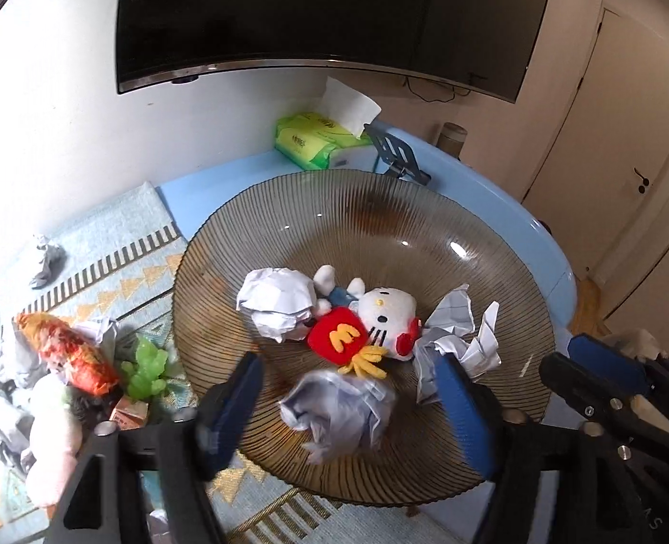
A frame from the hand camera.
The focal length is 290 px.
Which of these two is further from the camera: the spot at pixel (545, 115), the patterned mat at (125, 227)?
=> spot at pixel (545, 115)
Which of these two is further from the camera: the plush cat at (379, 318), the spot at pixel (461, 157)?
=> spot at pixel (461, 157)
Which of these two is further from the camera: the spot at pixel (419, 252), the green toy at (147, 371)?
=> spot at pixel (419, 252)
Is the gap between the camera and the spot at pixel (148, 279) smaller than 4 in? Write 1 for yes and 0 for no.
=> 0
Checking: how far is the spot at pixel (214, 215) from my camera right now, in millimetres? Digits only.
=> 197
